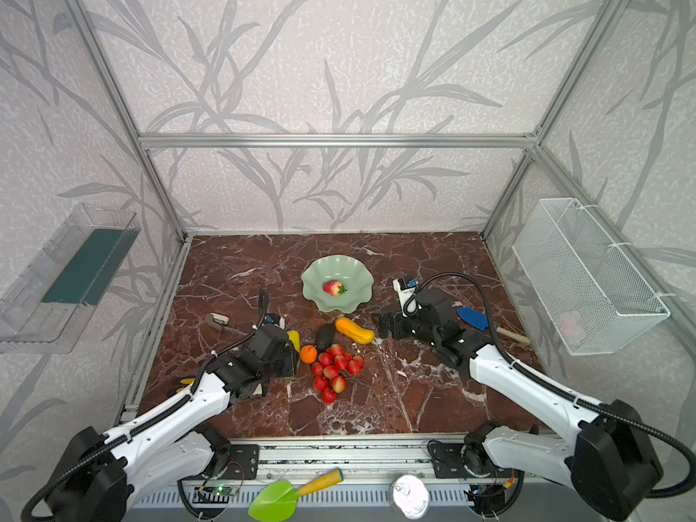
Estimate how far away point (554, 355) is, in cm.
93.7
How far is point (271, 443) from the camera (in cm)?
80.1
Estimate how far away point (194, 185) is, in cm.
110.6
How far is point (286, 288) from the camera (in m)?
1.08
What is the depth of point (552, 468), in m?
0.51
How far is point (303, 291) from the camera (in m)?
1.00
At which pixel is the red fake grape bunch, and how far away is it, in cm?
(332, 367), 83.9 cm
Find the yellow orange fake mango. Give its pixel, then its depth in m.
(364, 336), 0.924 m
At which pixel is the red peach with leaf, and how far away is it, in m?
(335, 288), 1.029 m
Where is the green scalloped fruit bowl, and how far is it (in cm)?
(353, 275), 108.3 cm
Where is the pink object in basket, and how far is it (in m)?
(570, 323), 0.752 m
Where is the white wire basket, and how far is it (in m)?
(579, 294), 0.813 m
